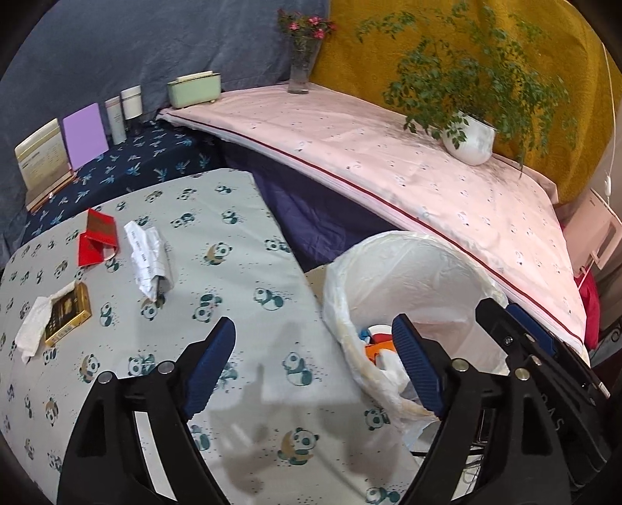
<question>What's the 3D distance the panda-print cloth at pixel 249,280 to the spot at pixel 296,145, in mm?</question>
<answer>285 millimeters</answer>
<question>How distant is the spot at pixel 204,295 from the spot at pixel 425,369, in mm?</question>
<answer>224 millimeters</answer>
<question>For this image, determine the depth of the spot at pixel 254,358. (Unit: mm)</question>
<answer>195 millimeters</answer>
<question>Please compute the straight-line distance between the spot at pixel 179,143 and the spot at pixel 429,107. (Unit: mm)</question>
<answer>707 millimeters</answer>
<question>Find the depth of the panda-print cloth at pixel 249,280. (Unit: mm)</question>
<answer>255 millimeters</answer>
